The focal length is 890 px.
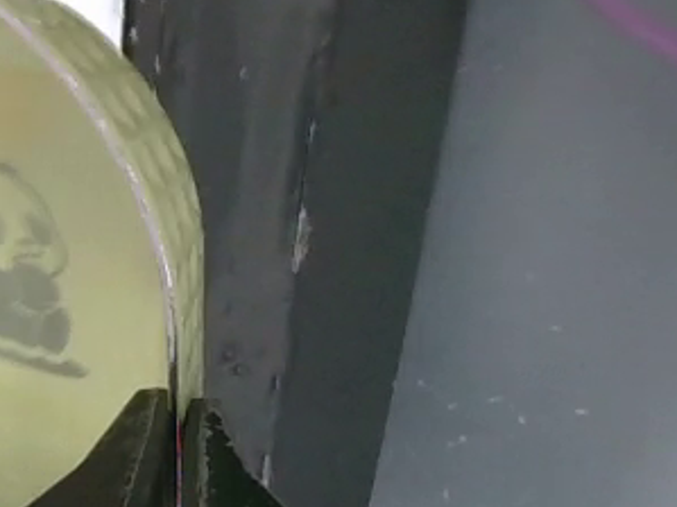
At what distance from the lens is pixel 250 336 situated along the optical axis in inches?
11.84

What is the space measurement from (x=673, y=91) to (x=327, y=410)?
0.18 meters

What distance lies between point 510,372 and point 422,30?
149 mm

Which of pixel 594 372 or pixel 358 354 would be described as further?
pixel 594 372

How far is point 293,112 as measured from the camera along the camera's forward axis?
0.28 m

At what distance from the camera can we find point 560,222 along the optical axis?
34.7cm

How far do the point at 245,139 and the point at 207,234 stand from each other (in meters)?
0.03

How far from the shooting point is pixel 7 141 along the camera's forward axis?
0.15 meters

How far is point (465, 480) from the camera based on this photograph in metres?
0.38

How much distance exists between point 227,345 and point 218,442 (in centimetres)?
18.7

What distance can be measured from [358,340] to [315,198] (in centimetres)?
6.0

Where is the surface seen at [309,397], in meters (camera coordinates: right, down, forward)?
(-0.011, 0.052, 0.322)

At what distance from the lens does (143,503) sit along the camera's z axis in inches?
3.63

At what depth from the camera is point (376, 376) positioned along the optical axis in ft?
1.09

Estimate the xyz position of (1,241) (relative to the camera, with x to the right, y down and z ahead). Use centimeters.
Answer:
(-6.3, -0.2, 15.9)

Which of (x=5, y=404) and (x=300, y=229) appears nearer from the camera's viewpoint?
(x=5, y=404)

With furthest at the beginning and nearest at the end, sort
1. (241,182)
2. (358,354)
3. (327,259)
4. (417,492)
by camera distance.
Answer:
(417,492) → (358,354) → (327,259) → (241,182)

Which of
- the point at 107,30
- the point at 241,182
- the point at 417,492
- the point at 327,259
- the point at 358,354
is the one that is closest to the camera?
the point at 107,30

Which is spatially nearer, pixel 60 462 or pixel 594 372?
pixel 60 462

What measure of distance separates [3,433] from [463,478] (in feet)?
0.80

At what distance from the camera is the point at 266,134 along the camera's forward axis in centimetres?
27.4

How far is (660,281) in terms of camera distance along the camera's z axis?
38.7cm

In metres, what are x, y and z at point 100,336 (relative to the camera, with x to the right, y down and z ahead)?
(-0.045, 0.015, 0.161)
